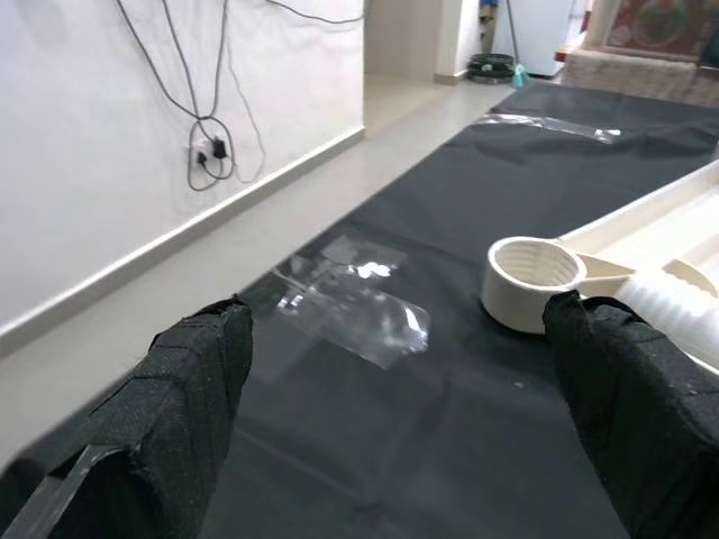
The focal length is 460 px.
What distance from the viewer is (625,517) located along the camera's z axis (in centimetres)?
7.8

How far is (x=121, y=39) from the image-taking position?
1.22m

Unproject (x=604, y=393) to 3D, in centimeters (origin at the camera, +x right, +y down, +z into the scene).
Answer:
(4.3, 2.3, 7.9)

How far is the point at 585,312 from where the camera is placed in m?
0.09

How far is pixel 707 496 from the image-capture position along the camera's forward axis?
2.37 inches

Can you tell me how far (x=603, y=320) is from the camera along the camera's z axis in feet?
0.27

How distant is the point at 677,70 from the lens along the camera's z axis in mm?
833

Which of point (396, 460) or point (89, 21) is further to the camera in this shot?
point (89, 21)

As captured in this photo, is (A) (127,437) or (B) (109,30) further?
(B) (109,30)

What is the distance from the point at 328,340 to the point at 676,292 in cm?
19.1

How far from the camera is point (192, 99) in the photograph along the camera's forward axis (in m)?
1.46

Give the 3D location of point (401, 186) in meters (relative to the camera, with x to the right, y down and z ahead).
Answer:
(0.039, -0.068, 0.411)

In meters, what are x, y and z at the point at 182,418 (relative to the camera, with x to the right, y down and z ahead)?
(-0.026, 0.023, 0.067)

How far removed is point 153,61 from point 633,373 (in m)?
1.52

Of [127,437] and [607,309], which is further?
[607,309]

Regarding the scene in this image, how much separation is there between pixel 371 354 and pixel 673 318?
16.2cm

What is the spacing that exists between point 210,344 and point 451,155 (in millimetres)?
422

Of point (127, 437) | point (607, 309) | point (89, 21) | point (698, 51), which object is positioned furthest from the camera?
point (89, 21)

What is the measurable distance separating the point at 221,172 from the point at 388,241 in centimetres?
146.2

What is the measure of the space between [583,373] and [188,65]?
1.57 meters

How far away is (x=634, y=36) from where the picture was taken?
34.61 inches

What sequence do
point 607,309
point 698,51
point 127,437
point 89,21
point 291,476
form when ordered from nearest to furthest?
point 127,437
point 607,309
point 291,476
point 698,51
point 89,21

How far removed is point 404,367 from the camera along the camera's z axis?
9.51 inches
